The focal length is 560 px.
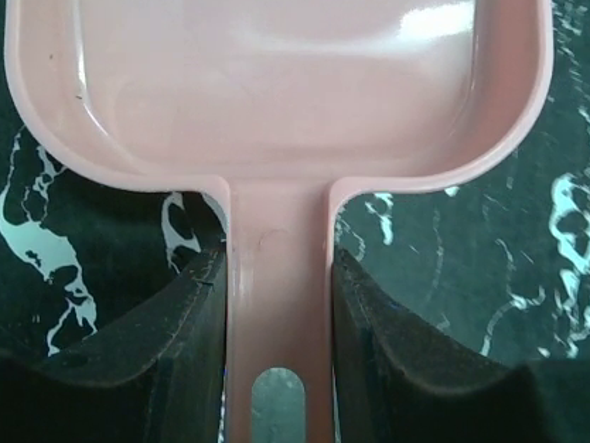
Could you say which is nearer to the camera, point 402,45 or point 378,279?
point 402,45

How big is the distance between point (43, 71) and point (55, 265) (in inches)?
2.92

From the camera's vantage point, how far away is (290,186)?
137 millimetres

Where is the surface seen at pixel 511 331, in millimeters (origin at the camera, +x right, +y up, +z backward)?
(91, -46, -237)

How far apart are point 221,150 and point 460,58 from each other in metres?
0.08

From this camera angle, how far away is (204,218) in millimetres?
202

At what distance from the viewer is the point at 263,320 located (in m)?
0.13

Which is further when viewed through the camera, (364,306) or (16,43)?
(16,43)

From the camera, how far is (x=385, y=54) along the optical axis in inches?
6.59

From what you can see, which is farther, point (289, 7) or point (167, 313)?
point (289, 7)

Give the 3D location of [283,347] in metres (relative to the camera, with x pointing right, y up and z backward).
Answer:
(-0.003, -0.029, -0.132)

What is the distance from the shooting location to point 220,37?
0.549 ft

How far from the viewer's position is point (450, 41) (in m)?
0.17

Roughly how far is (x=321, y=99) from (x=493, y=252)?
113 mm

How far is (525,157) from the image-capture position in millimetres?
238

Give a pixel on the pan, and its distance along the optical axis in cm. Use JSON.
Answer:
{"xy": [276, 4], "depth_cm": 17.0}

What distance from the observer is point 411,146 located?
0.16 metres

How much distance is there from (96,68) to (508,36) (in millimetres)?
119
